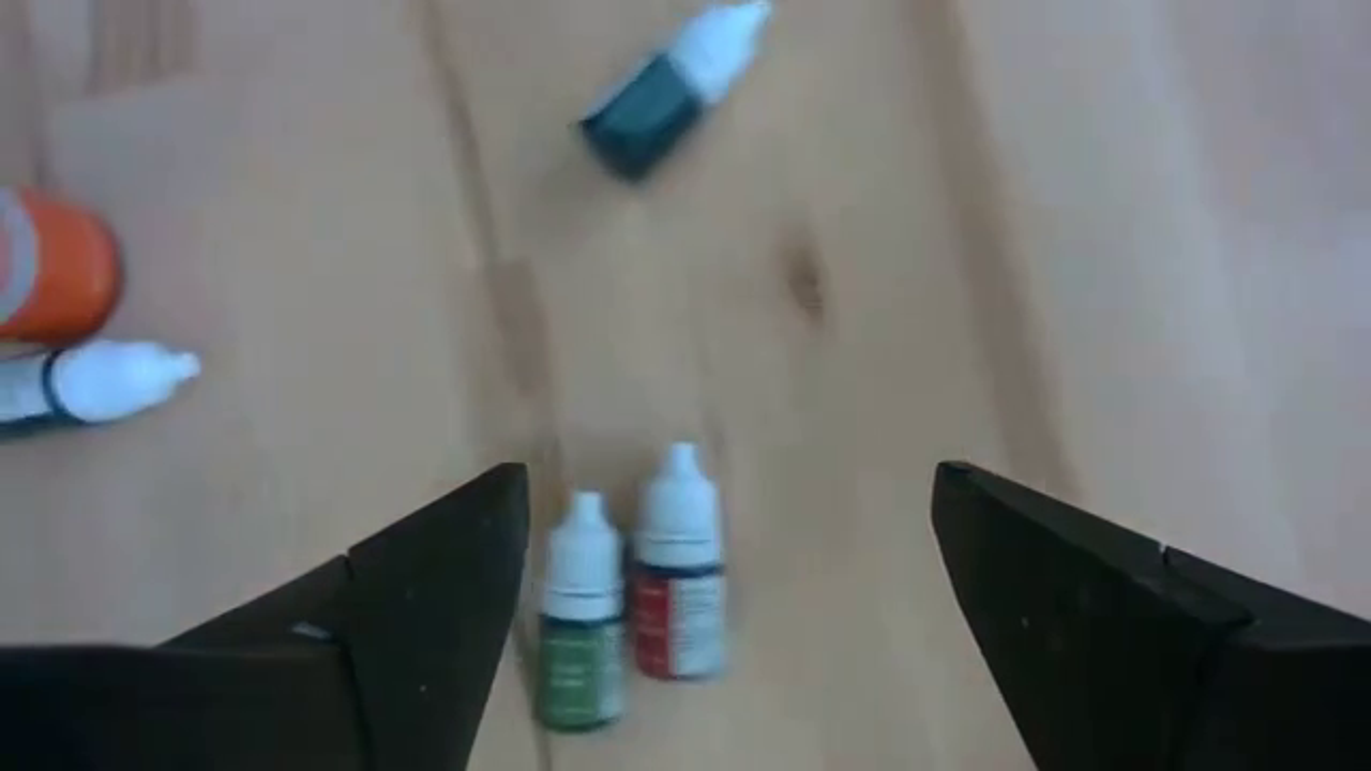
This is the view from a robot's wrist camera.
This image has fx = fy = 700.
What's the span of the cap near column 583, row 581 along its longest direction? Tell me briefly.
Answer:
0.027 m or so.
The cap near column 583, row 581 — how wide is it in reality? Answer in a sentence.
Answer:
It measures about 0.015 m.
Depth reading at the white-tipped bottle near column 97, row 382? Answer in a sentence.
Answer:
The white-tipped bottle near column 97, row 382 sits about 0.153 m away.
